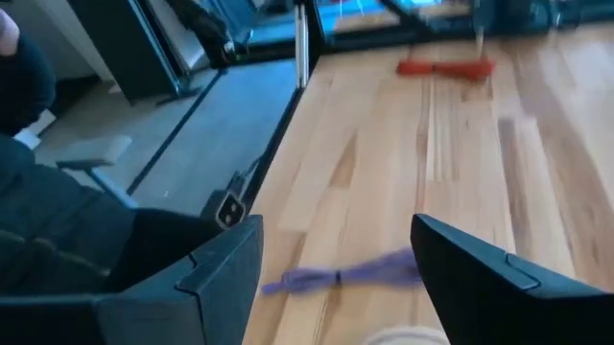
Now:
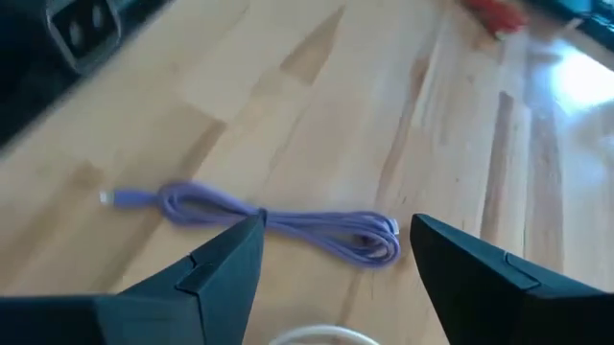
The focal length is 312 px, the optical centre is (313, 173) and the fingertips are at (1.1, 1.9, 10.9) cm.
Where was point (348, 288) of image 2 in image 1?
[411, 303]
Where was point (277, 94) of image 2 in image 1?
[330, 201]
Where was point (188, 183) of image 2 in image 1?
[295, 269]
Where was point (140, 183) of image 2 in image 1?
[272, 279]
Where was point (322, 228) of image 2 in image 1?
[381, 269]
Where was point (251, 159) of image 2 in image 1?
[326, 244]
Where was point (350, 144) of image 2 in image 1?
[385, 211]
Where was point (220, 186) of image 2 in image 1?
[313, 266]
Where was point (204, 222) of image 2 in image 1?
[308, 287]
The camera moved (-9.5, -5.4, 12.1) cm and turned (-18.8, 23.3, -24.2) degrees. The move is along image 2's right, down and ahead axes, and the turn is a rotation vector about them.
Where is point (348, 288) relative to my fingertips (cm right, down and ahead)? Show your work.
Match in image 1: (411, 303)
Lens distortion: small
Without the rotation = (411, 303) rotated by (18.8, -23.3, 24.2) degrees = (246, 194)
Shift in x = 246 − 348 = -102 px
Pixels from centre = 246 − 313 = -67 px
Depth = (focal length × move right − pixels from centre × move ahead) / shift = (312 × (-9.5) − (-67) × 12.1) / (-102) = (-2964 − (-810.7)) / (-102) = -2153.3 / (-102) = 21.1 cm
Right of the camera = (x − centre x) × depth / focal length = (348 − 313) × 21.1 / 312 = 2.4 cm
Down from the camera = (y − centre y) × depth / focal length = (288 − 173) × 21.1 / 312 = 7.8 cm
Offset = (right, down, depth) − fingertips = (2.4, 7.8, 21.1) − (1.1, 1.9, 10.9) = (1.3, 5.9, 10.2) cm
If I closed now, would that point be between the fingertips? no
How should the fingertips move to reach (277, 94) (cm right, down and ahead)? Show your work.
Match in image 1: (330, 201)
Lens distortion: small
Without the rotation = (330, 201) rotated by (18.8, -23.3, 24.2) degrees = (209, 73)
Shift in x = 209 − 277 = -68 px
Pixels from centre = 209 − 313 = -104 px
Depth = (focal length × move right − pixels from centre × move ahead) / shift = (312 × (-9.5) − (-104) × 12.1) / (-68) = (-2964 − (-1258.4)) / (-68) = -1705.6 / (-68) = 25.1 cm
Right of the camera = (x − centre x) × depth / focal length = (277 − 313) × 25.1 / 312 = -2.9 cm
Down from the camera = (y − centre y) × depth / focal length = (94 − 173) × 25.1 / 312 = -6.4 cm
Offset = (right, down, depth) − fingertips = (-2.9, -6.4, 25.1) − (1.1, 1.9, 10.9) = (-4.0, -8.3, 14.2) cm
If I closed now, would that point be between the fingertips? no
